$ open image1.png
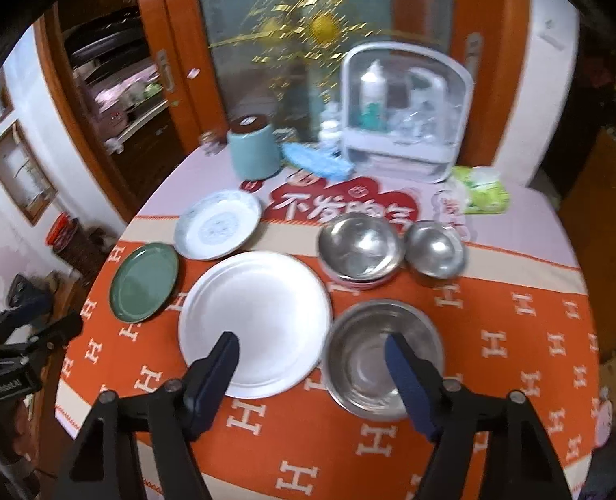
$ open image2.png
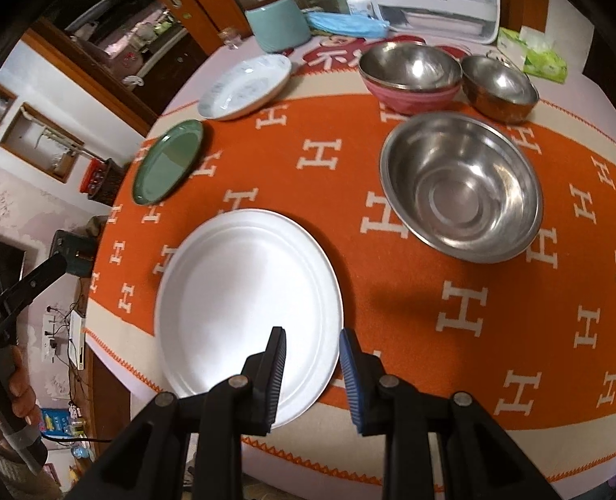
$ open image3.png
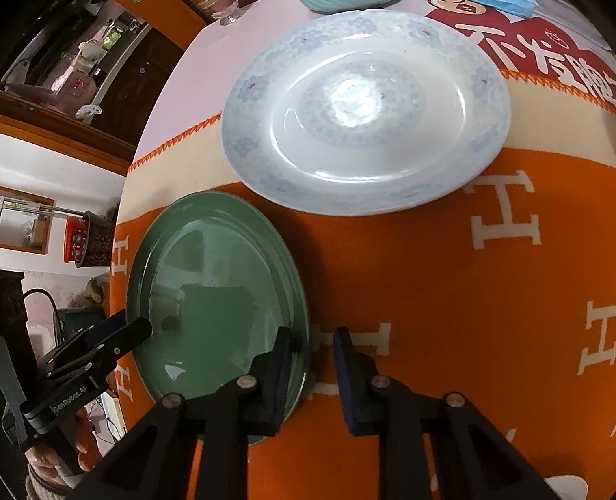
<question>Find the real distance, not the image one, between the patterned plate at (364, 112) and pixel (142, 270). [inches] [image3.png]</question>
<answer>8.3</answer>
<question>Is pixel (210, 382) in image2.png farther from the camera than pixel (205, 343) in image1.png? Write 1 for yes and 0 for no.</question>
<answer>0</answer>
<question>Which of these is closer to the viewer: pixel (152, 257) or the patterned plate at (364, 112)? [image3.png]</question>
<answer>patterned plate at (364, 112)</answer>
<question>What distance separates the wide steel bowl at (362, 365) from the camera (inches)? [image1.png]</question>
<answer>11.6</answer>
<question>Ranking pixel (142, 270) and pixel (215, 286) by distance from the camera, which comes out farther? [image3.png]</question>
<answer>pixel (142, 270)</answer>
